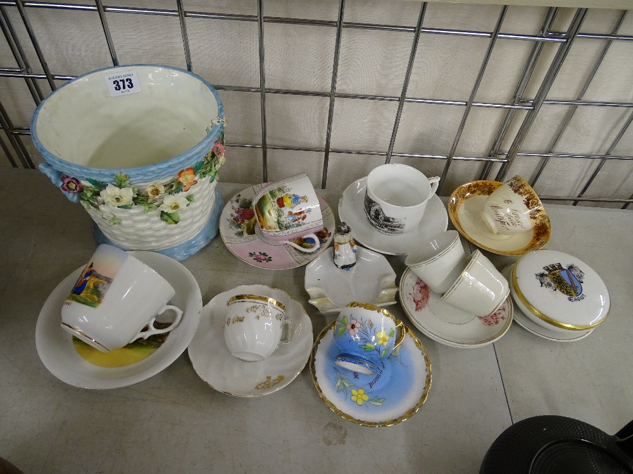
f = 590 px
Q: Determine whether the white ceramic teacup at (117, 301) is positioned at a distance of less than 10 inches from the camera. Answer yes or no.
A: No.
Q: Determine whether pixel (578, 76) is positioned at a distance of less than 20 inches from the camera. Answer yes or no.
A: No.
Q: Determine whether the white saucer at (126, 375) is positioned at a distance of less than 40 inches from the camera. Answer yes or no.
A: Yes.
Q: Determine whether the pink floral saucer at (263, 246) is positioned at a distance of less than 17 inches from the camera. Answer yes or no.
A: No.
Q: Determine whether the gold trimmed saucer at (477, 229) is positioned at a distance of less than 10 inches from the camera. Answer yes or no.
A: No.
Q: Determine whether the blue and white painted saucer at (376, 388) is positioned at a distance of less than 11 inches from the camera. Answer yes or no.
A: No.
